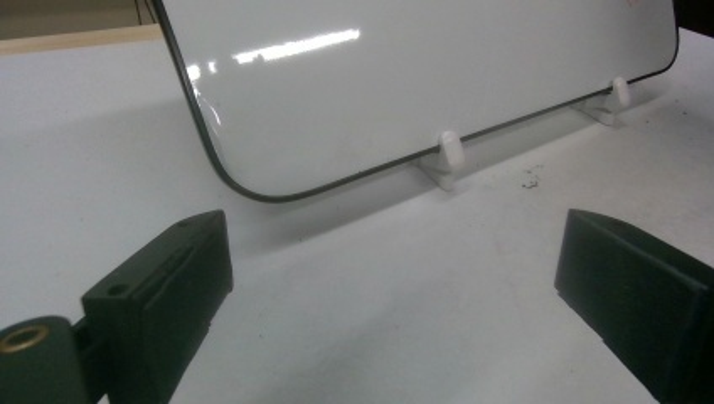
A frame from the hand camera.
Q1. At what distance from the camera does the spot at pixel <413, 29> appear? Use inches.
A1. It's roughly 7.7in from the lens.

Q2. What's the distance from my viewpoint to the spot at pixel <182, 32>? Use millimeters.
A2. Estimated at 150mm.

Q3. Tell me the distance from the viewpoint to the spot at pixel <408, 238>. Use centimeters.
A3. 19.6cm.

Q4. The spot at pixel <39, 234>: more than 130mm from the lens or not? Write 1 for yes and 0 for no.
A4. 1

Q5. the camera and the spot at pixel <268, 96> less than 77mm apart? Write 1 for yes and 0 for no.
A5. 0

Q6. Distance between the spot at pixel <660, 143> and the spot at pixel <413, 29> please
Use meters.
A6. Around 0.222m, point to point.

